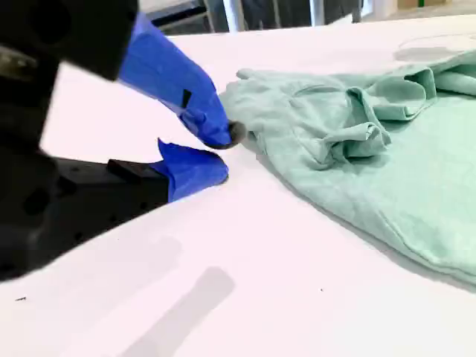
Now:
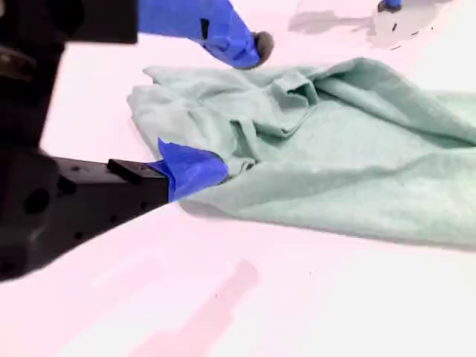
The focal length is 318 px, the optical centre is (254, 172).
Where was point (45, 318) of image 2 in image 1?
[96, 299]
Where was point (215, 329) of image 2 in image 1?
[320, 346]
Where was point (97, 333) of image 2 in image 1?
[154, 325]
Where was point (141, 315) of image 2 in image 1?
[214, 312]
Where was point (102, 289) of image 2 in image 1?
[169, 276]
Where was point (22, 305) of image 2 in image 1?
[74, 281]
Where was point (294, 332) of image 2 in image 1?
out of view
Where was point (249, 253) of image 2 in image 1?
[362, 258]
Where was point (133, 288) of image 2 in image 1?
[207, 279]
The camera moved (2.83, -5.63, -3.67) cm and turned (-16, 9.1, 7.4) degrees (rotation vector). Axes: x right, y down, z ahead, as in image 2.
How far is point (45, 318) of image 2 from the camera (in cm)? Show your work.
Same point in image 1: (96, 299)
Lens distortion: too large to triangulate
Depth ≈ 17.6 cm
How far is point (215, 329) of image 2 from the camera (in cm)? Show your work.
Same point in image 1: (320, 346)
Lens distortion: too large to triangulate
Depth ≈ 15.9 cm
